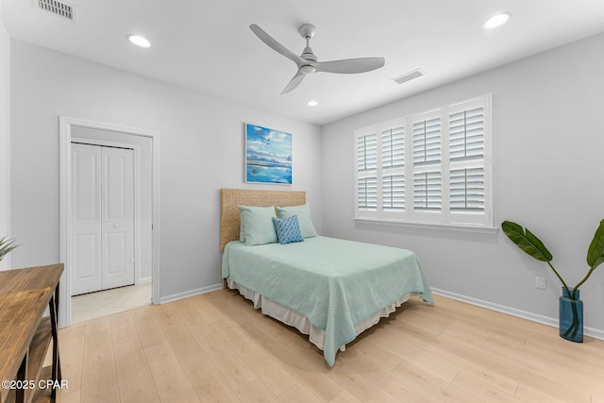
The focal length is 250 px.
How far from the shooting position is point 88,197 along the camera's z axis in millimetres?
3352

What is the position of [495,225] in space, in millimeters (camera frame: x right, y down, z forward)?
(2131, 259, 2746)

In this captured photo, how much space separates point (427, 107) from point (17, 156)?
4.40m

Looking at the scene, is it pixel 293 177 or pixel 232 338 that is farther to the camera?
pixel 293 177

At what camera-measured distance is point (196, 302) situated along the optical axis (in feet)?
9.90

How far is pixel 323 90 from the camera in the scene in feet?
10.7

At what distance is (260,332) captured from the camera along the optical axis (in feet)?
7.66

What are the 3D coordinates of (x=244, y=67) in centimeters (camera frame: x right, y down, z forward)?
(-62, -145, 271)

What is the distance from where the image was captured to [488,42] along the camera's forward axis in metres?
2.30

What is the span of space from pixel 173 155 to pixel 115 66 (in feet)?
3.45

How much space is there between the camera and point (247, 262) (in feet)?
9.40

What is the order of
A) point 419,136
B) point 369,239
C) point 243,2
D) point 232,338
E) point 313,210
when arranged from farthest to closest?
point 313,210 → point 369,239 → point 419,136 → point 232,338 → point 243,2

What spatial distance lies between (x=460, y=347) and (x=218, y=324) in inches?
86.0

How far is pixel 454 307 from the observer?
9.37ft

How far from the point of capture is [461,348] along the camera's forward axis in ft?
6.75

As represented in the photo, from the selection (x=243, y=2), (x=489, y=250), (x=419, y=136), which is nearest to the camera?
(x=243, y=2)

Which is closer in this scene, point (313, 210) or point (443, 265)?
point (443, 265)

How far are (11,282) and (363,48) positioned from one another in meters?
2.96

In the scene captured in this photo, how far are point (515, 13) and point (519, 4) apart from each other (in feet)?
0.36

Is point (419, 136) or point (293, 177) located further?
point (293, 177)

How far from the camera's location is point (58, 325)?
237 centimetres

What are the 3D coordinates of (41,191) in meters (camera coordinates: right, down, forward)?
(-2.43, -0.10, 2.33)

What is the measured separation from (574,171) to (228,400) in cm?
341
